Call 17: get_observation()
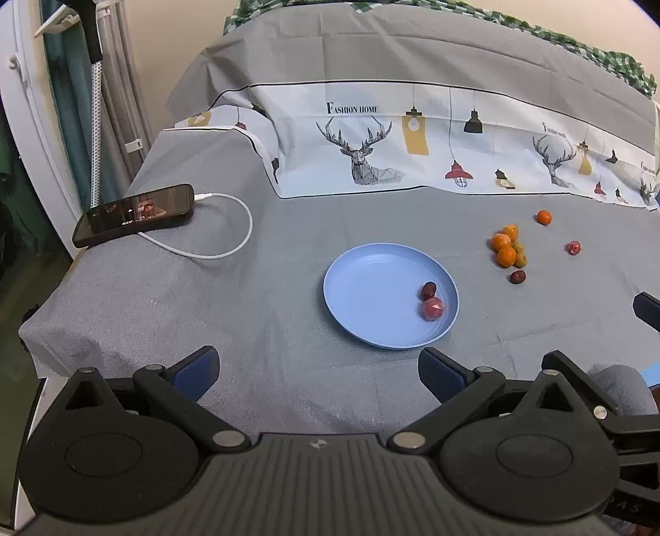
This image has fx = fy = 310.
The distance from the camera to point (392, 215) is 58.6 cm.
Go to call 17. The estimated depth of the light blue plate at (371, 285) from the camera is 45.3 cm.
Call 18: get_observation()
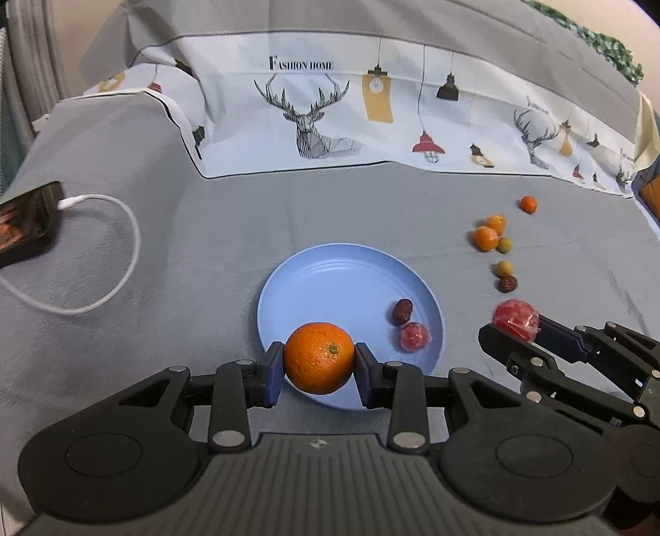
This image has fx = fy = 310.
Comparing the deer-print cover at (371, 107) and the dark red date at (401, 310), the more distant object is the deer-print cover.
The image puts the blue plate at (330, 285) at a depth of 34.8 cm.
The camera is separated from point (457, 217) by 46.3 cm.
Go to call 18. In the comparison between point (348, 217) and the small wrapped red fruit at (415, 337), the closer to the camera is the small wrapped red fruit at (415, 337).
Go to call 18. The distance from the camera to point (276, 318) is 30.7 cm.
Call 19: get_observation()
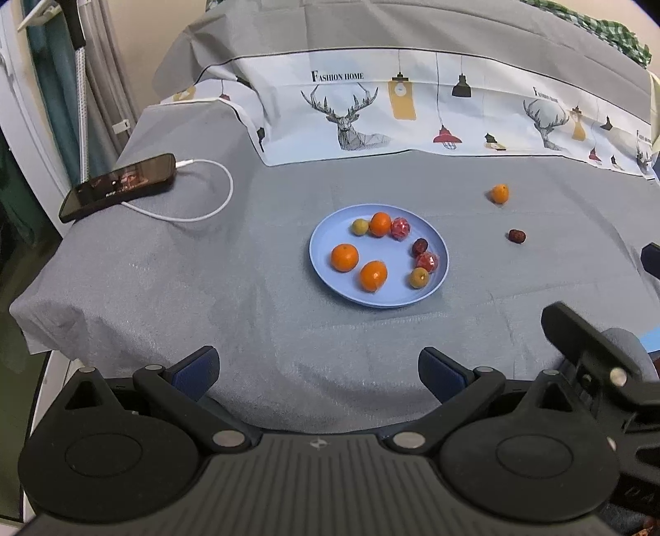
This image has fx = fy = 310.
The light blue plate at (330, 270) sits 41.6 cm from the camera.
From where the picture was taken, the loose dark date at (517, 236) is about 44.1 cm away.
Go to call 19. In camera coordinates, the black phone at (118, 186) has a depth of 29.4 cm.
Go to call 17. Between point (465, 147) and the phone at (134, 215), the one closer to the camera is the phone at (134, 215).
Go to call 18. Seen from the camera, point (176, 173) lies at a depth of 36.3 cm.
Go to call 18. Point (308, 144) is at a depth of 52.1 cm.
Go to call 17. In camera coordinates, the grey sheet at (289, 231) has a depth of 54.8 cm.
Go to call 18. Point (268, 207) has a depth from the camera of 42.7 cm.
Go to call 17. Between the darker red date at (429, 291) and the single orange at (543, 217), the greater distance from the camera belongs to the single orange.
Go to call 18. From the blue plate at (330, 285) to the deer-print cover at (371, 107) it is 40.7 cm.
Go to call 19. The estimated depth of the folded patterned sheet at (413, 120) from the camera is 65.7 cm.
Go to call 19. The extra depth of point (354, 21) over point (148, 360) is 30.0 cm.
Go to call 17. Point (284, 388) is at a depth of 33.7 cm.
